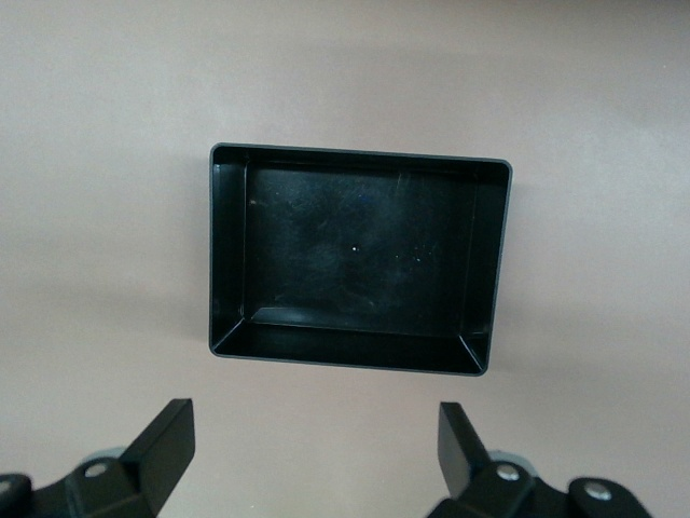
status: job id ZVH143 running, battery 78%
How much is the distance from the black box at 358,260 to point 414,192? 116 mm
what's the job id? ZVH143
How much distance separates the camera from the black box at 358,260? 565 mm
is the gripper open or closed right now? it's open
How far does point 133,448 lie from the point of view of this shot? 117 mm
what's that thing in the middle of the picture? an empty black tray
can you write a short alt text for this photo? an empty black rectangular tray sits on a plain pale surface, with two dark gripper fingers at the bottom edge.
